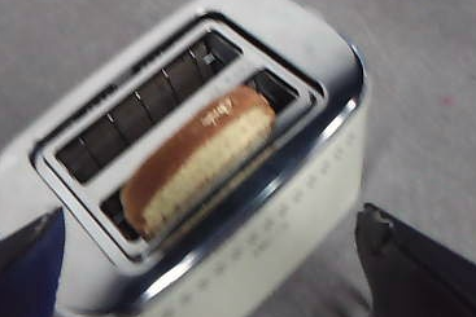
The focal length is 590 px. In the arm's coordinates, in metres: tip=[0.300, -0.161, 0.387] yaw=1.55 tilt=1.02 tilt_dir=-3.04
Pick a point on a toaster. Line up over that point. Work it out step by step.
Toaster: at (215, 313)
Spot straight below the gripper: below the image
Error right in the image: about -0.058 m
Error up in the image: about 0.074 m
Image right, in the arm's axes = (cos(yaw), sin(yaw)) = (cos(1.55), sin(1.55)) = (0.021, 1.000)
Image up, in the arm's axes = (-sin(yaw), cos(yaw)) = (-1.000, 0.021)
Move = error right * image right + error up * image up = -0.058 * (0.021, 1.000) + 0.074 * (-1.000, 0.021) = (-0.075, -0.056) m
New position = tip + move = (0.300, -0.161) + (-0.075, -0.056) = (0.225, -0.217) m
Length of the move = sqrt((-0.075)^2 + (-0.056)^2) = 0.094 m
Lined up already (within 0.02 m)? 0.094 >= 0.02, so no
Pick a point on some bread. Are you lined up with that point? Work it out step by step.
Bread: at (200, 158)
Spot straight below the gripper: below the image
Error right in the image: about -0.036 m
Error up in the image: about 0.111 m
Image right, in the arm's axes = (cos(yaw), sin(yaw)) = (cos(1.55), sin(1.55)) = (0.021, 1.000)
Image up, in the arm's axes = (-sin(yaw), cos(yaw)) = (-1.000, 0.021)
Move = error right * image right + error up * image up = -0.036 * (0.021, 1.000) + 0.111 * (-1.000, 0.021) = (-0.112, -0.034) m
New position = tip + move = (0.300, -0.161) + (-0.112, -0.034) = (0.188, -0.195) m
Length of the move = sqrt((-0.112)^2 + (-0.034)^2) = 0.117 m
Lined up (within 0.02 m)? 0.117 >= 0.02, so no
